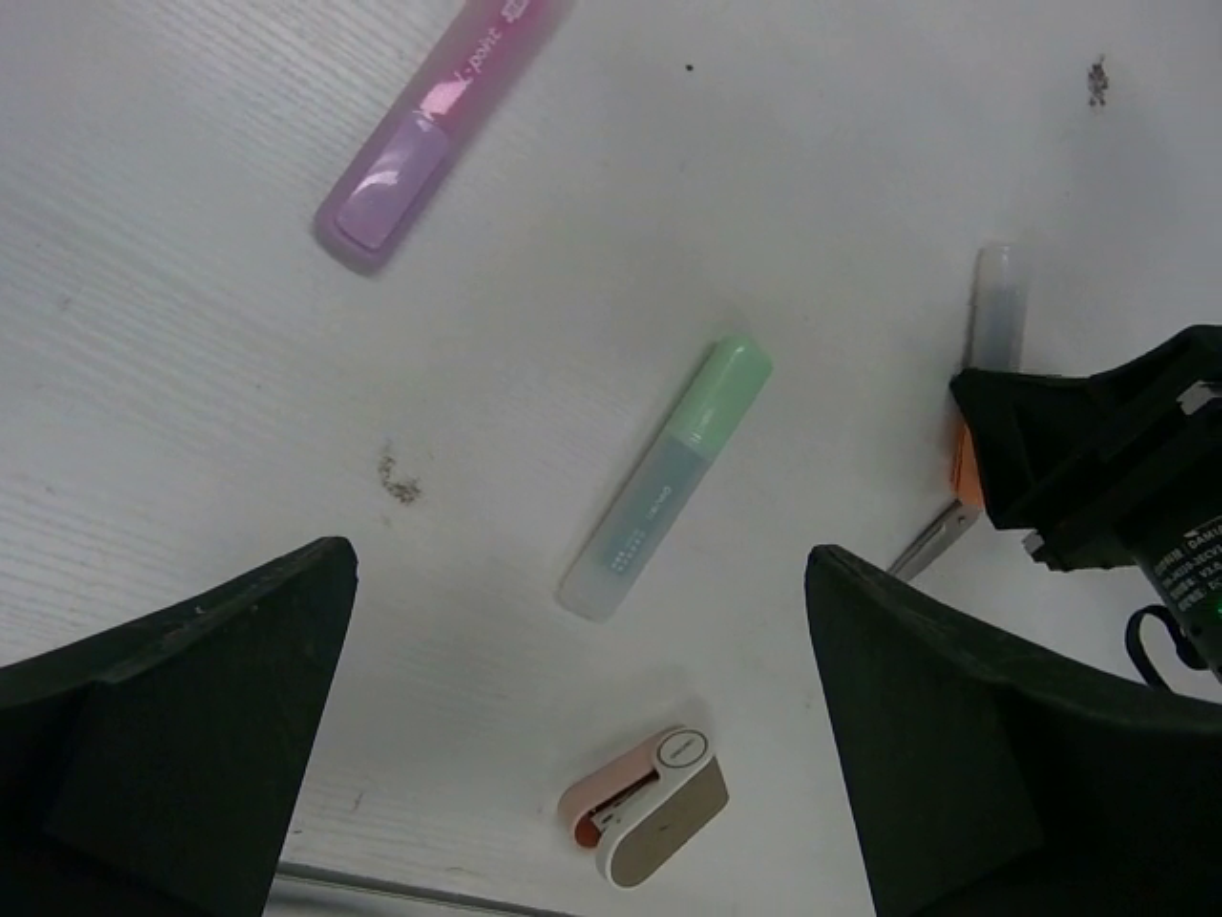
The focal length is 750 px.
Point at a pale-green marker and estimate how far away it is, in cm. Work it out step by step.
Position in the image: (669, 478)
Endpoints: (577, 614), (752, 342)
Size in the image = sqrt((752 - 577)**2 + (614 - 342)**2) = 323 px
Physical size ~ 12.0 cm
Depth = focal length * physical size / size in the image = 750 * 12.0 / 323 = 27.9 cm
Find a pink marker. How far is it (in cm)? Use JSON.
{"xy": [432, 132], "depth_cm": 21.7}
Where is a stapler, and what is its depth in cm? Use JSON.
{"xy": [646, 803], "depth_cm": 27.8}
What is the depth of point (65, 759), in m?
0.071
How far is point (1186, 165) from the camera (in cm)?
37.1
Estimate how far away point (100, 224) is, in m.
0.201
